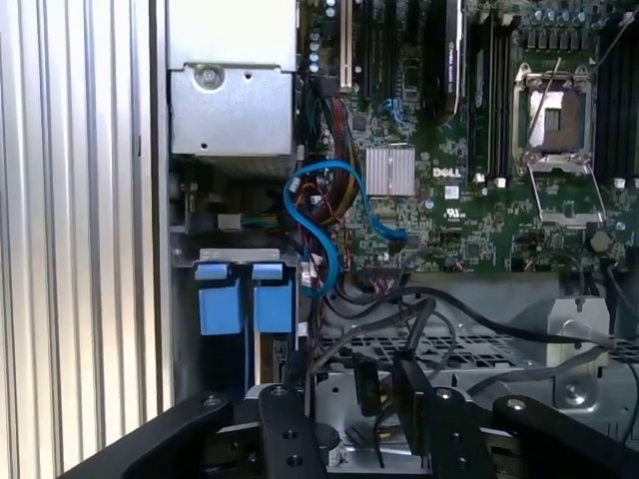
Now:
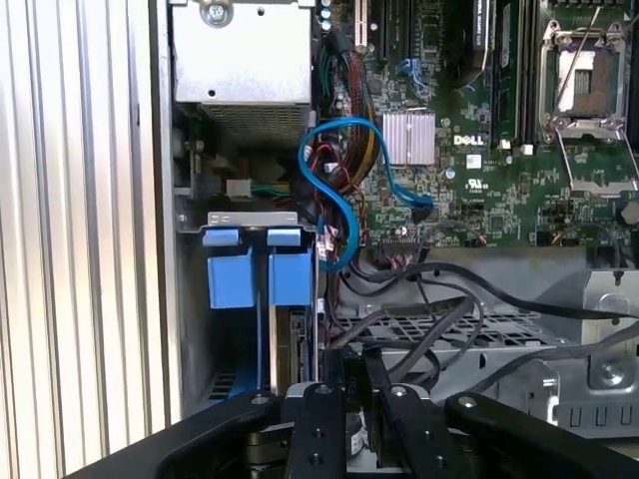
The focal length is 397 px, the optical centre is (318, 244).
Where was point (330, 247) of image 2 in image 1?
[314, 275]
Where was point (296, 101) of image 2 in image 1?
[278, 153]
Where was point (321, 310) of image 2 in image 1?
[304, 333]
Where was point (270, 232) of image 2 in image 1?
[255, 266]
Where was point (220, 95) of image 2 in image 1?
[211, 147]
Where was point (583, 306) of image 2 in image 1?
[547, 332]
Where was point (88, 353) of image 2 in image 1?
[87, 369]
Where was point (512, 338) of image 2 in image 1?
[484, 360]
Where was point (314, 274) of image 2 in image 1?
[294, 304]
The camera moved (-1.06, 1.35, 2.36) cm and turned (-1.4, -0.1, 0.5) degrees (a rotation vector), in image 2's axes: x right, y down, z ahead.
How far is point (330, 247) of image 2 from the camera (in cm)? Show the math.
Same point in image 1: (314, 275)
Lens distortion: small
Without the rotation = (314, 275) rotated by (1.4, 0.1, -0.5) degrees = (315, 265)
Disparity in y = 265 - 247 = 18 px
Pixels from centre = 265 - 244 = 21 px
Depth = (focal length * move down - pixels from centre * move ahead) / disparity = (397 * 1.35 - 21 * 2.36) / 18 = (535.95 - 49.56) / 18 = 486.39 / 18 = 27.0 cm
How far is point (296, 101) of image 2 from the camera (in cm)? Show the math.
Same point in image 1: (278, 153)
Lens distortion: small
Without the rotation = (278, 153) rotated by (1.4, 0.1, -0.5) degrees = (278, 143)
Disparity in y = 143 - 101 = 42 px
Pixels from centre = 143 - 244 = -101 px
Depth = (focal length * move down - pixels from centre * move ahead) / disparity = (397 * 1.35 - (-101) * 2.36) / 42 = (535.95 - (-238.36)) / 42 = 774.31 / 42 = 18.4 cm
